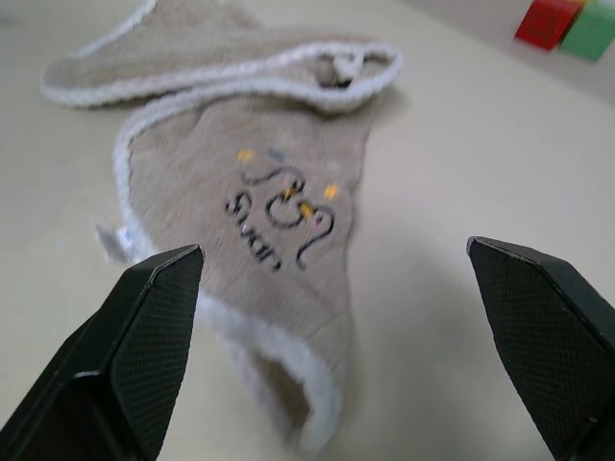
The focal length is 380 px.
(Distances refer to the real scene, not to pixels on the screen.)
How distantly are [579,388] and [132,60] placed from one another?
294 mm

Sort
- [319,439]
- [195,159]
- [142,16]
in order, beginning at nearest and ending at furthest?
[319,439]
[195,159]
[142,16]

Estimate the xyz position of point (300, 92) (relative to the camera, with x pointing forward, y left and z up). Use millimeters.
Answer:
(212, 2, 77)

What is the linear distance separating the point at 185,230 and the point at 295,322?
6.4 cm

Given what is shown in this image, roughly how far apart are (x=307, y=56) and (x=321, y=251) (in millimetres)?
146

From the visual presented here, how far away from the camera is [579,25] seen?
14.36 inches

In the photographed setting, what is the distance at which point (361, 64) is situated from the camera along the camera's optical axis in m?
0.243

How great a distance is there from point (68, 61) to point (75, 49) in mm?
23

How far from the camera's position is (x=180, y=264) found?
3.42 inches

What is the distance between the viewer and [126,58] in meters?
0.264

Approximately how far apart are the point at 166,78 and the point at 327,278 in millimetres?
165

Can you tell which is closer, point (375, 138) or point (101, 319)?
point (101, 319)

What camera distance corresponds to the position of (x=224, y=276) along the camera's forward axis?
155 millimetres

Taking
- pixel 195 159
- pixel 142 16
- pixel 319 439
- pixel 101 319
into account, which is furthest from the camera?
pixel 142 16

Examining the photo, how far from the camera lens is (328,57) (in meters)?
0.251

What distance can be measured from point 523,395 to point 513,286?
0.073 ft

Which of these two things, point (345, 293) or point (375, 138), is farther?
point (375, 138)

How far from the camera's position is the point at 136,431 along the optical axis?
0.061 meters

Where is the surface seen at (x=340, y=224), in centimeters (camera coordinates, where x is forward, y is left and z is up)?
(18.5, -1.8, 0.3)

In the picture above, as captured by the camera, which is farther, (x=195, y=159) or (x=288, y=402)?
(x=195, y=159)

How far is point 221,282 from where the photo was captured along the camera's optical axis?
15.3cm

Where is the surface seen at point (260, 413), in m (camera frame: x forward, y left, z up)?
(0.129, 0.015, -0.063)

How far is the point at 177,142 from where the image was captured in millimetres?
206
